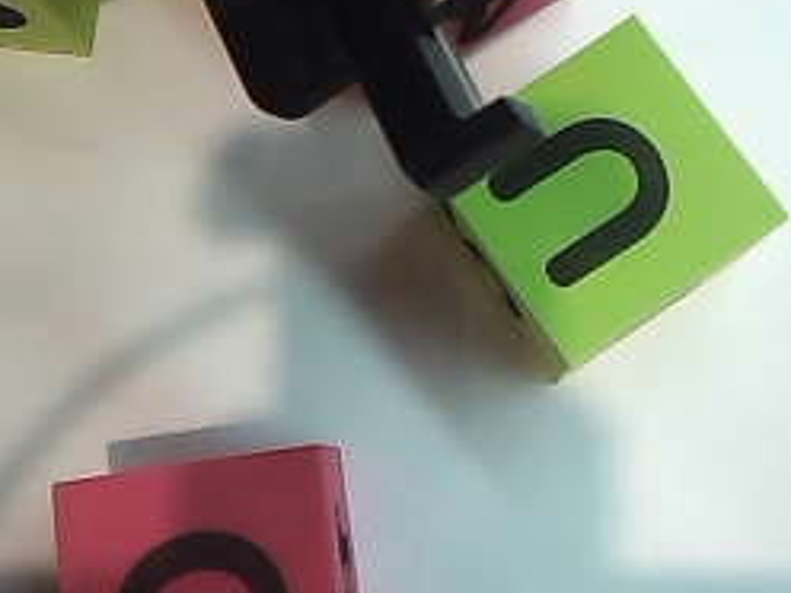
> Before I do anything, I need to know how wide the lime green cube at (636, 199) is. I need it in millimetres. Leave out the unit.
52
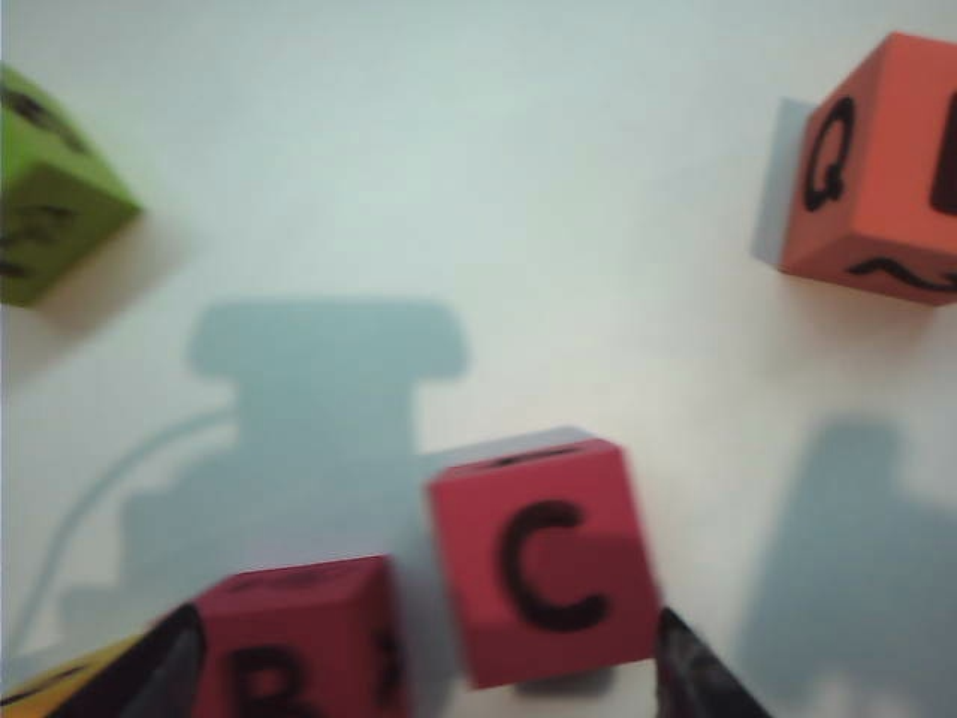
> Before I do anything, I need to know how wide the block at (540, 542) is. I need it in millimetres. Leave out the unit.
49
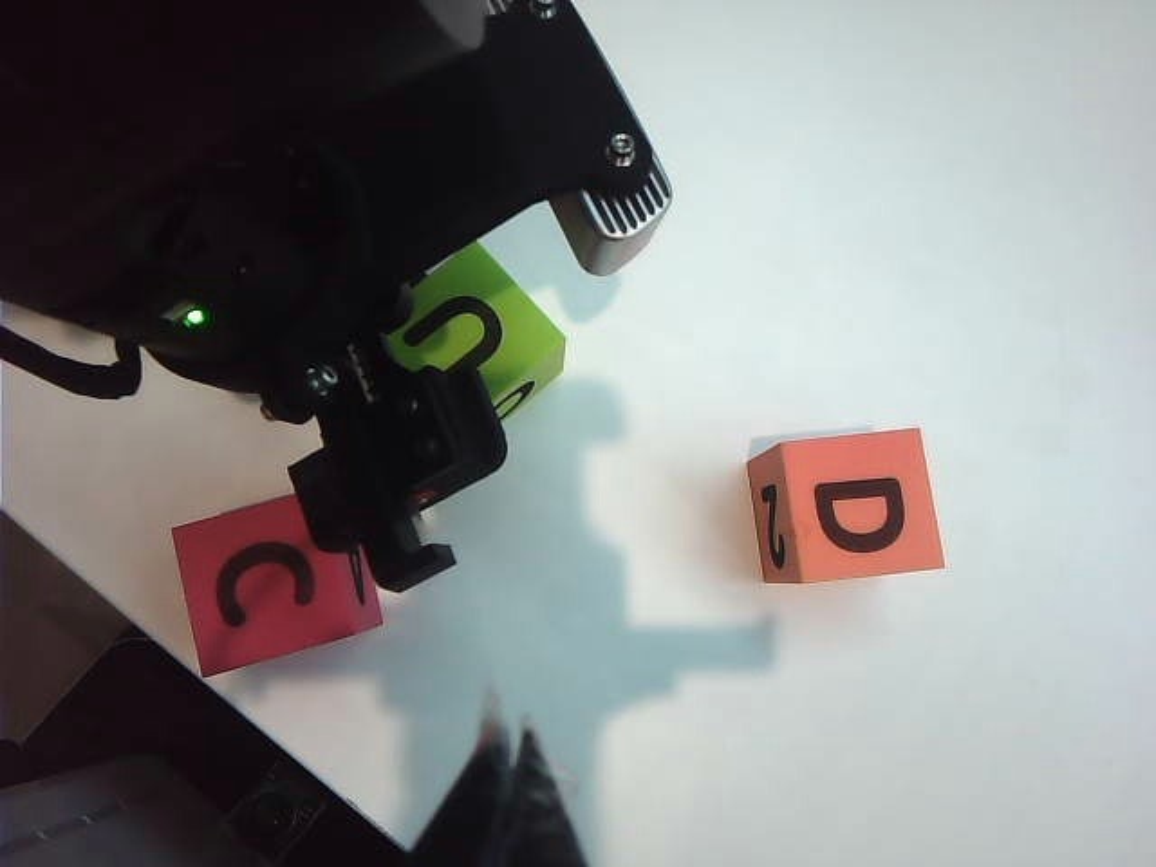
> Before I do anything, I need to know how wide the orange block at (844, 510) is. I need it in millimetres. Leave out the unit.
65
